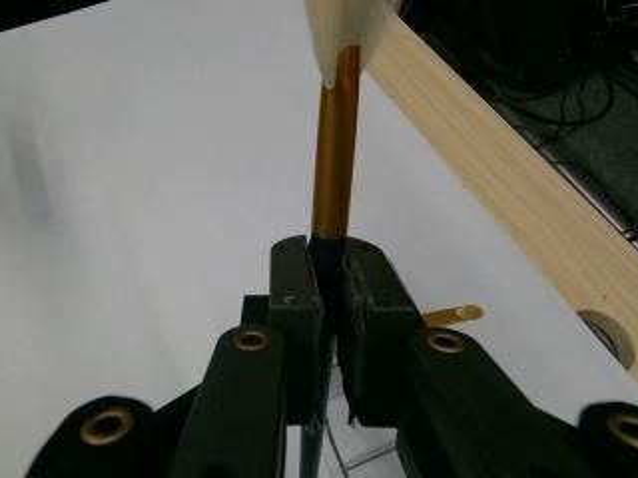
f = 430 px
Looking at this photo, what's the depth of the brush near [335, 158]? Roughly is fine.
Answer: 9 cm
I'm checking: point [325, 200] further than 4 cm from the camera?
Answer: yes
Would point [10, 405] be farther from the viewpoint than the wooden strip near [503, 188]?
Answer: no
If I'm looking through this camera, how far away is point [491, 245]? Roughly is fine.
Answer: 35 cm
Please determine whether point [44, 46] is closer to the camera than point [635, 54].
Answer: yes
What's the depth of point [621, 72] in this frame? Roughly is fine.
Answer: 151 cm
